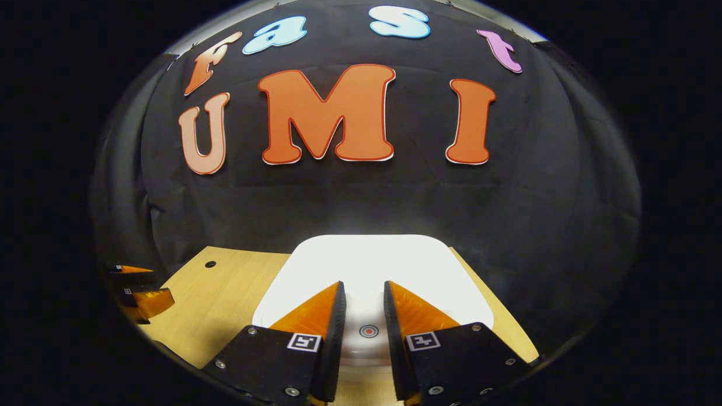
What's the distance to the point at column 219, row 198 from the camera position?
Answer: 48.6 centimetres
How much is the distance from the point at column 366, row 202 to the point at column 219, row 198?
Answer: 47.9 centimetres
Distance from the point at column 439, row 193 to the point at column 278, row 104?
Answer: 52.3 centimetres
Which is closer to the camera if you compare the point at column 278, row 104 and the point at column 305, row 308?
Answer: The point at column 305, row 308
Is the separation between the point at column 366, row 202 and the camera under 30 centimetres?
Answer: No
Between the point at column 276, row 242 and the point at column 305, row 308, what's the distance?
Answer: 55.4 centimetres
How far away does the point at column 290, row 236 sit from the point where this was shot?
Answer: 57.6 centimetres
